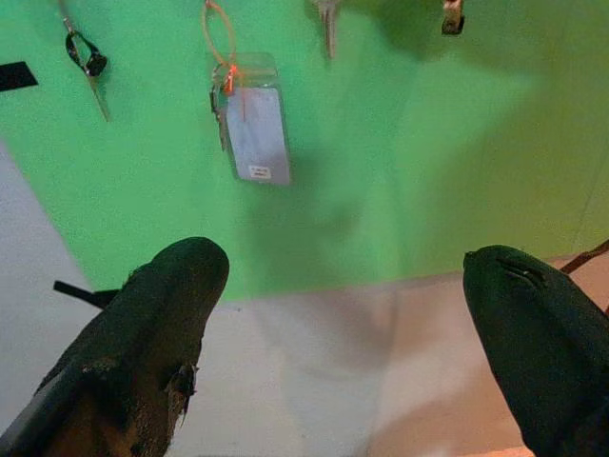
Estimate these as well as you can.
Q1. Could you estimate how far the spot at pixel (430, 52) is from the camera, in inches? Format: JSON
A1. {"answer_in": 11.7}

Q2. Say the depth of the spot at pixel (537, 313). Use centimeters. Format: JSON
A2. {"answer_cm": 7.1}

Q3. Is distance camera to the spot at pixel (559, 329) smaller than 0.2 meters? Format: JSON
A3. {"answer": true}

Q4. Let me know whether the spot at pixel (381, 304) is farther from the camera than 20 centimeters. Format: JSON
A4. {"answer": true}

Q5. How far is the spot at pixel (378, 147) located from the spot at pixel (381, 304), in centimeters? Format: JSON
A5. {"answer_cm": 20.2}

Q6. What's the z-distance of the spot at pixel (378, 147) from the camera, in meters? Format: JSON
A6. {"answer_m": 0.342}

